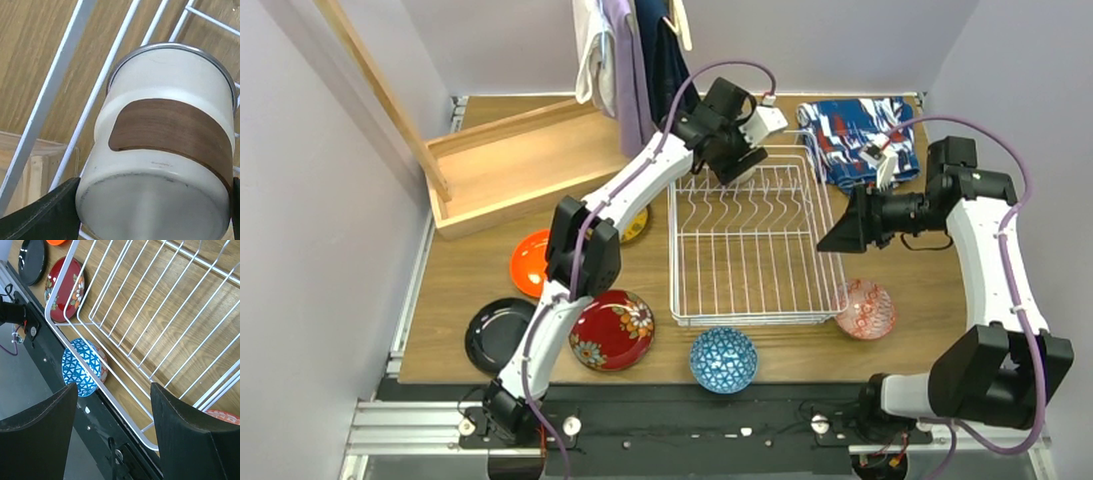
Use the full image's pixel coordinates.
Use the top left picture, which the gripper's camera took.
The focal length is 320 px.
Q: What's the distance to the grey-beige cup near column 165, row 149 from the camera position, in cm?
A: ~11.7 centimeters
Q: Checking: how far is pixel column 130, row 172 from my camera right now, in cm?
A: ~11.4 centimeters
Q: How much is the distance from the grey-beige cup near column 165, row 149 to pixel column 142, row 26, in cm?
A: ~16.2 centimeters
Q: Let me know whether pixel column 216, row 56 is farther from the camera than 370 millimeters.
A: nope
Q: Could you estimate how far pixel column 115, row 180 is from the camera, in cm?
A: ~11.8 centimeters
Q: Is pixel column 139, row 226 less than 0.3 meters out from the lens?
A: yep
